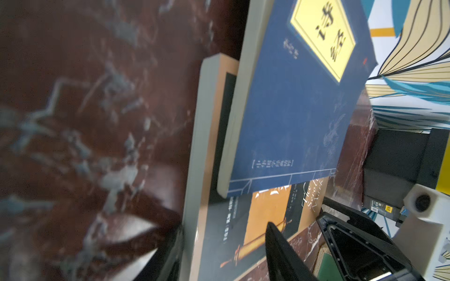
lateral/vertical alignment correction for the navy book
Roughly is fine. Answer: Right by 6 cm, then up by 8 cm.
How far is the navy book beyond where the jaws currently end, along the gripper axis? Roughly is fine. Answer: Approximately 5 cm.
